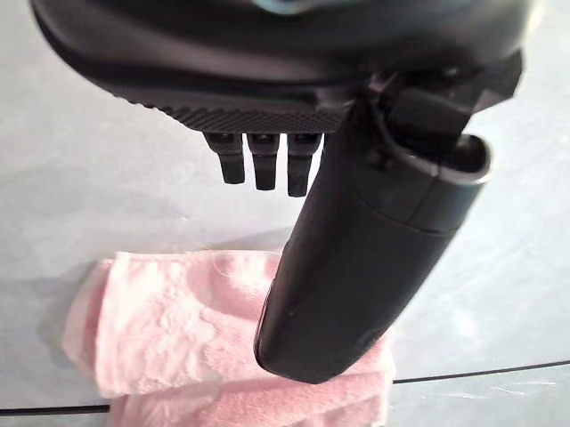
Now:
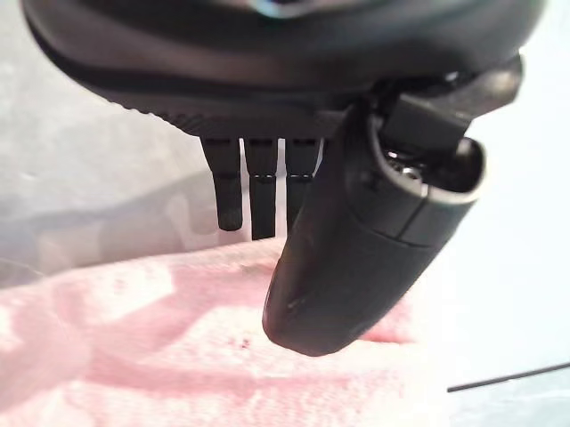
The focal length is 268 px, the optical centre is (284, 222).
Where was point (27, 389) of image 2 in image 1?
[129, 386]
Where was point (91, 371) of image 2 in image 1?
[165, 368]
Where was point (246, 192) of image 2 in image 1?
moved
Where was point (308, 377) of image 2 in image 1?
hidden
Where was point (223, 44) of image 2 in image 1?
on the gripper
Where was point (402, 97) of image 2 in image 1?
on the gripper
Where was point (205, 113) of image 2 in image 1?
on the gripper
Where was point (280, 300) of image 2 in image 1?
on the gripper
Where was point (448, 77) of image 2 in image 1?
on the gripper
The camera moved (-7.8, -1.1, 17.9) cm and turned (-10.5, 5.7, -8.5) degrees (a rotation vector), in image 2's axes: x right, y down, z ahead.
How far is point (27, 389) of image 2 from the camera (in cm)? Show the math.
In image 1: (129, 386)
Lens distortion: small
Without the rotation = (129, 386) rotated by (10.5, -5.7, 8.5) degrees = (87, 308)
Shift in y = 308 - 389 = -81 px
Pixels from centre = 308 - 222 = 86 px
Depth = (focal length * move down - pixels from centre * move ahead) / shift = (268 * (-1.1) - 86 * 17.9) / (-81) = (-294.8 - 1539.4) / (-81) = -1834.2 / (-81) = 22.6 cm
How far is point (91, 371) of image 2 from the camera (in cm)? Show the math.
In image 1: (165, 368)
Lens distortion: small
Without the rotation = (165, 368) rotated by (10.5, -5.7, 8.5) degrees = (125, 295)
Shift in y = 295 - 371 = -76 px
Pixels from centre = 295 - 222 = 73 px
Depth = (focal length * move down - pixels from centre * move ahead) / shift = (268 * (-1.1) - 73 * 17.9) / (-76) = (-294.8 - 1306.7) / (-76) = -1601.5 / (-76) = 21.1 cm
